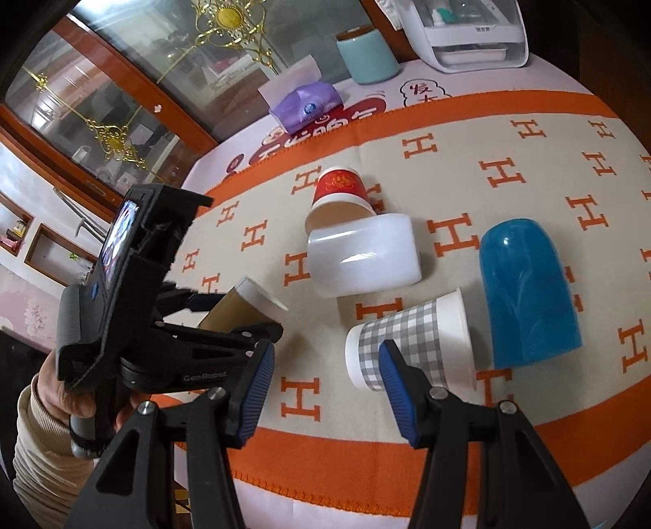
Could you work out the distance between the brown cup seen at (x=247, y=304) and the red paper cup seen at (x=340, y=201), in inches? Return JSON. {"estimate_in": 4.6}
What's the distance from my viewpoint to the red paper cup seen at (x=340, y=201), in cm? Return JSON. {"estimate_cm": 20.8}
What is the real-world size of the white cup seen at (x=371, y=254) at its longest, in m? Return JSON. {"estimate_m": 0.089}
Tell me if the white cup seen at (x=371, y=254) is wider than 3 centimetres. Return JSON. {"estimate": true}
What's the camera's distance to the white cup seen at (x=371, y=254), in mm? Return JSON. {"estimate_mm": 191}
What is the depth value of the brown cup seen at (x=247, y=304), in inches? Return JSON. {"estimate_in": 7.5}
